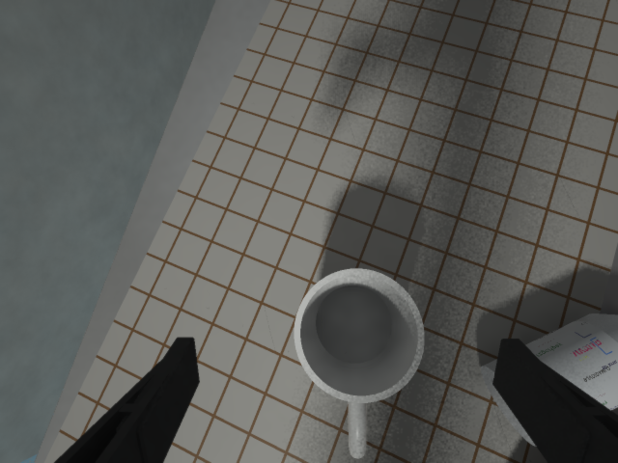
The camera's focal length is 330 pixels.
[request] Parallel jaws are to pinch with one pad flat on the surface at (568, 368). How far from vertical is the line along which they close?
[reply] 28 deg
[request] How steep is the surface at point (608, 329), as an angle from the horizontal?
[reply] 50 deg
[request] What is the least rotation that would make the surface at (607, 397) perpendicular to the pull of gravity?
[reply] 24 deg
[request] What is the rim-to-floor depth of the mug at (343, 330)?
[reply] 3 in
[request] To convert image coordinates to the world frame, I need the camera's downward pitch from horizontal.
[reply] 77 deg
